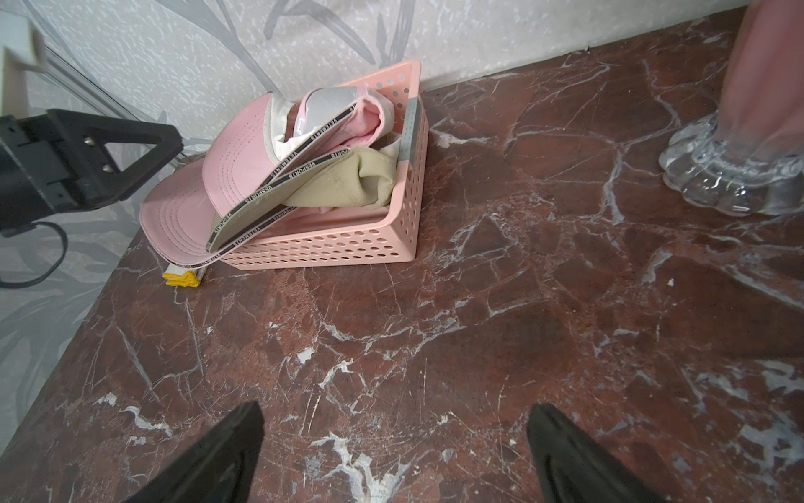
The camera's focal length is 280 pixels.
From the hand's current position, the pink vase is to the right.
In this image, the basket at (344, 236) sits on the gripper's left.
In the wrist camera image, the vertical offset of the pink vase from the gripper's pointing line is 5.6 cm up.
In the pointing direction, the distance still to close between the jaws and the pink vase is 15.4 cm.
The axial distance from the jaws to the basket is 17.9 cm.
